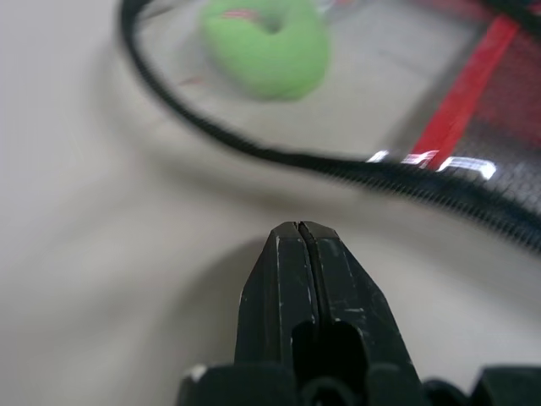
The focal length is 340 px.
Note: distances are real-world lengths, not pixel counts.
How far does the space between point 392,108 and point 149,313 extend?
123 mm

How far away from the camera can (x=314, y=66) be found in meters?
0.152

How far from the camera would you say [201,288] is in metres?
0.101

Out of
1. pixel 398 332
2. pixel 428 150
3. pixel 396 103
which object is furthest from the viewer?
pixel 396 103

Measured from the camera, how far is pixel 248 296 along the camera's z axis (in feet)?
0.234

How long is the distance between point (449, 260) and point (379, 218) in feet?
0.083

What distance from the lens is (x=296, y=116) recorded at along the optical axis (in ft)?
0.456

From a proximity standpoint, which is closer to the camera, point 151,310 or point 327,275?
point 327,275

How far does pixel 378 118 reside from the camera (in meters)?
0.139

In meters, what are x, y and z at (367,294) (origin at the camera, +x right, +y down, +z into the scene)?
(0.019, 0.017, 0.065)

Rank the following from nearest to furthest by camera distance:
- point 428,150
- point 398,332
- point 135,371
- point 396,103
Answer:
point 398,332 → point 135,371 → point 428,150 → point 396,103

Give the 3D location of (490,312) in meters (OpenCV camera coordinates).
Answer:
(0.067, 0.032, 0.100)

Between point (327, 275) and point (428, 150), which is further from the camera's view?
point (428, 150)

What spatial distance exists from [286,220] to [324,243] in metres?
0.035

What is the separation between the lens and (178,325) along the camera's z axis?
0.096 meters

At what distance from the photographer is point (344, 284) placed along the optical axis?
65 millimetres

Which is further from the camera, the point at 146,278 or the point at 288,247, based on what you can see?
the point at 146,278

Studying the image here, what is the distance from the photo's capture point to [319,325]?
0.060m

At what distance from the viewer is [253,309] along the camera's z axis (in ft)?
0.219

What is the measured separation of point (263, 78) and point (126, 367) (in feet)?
0.387

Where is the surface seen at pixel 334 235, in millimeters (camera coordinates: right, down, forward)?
(15, 7, 81)
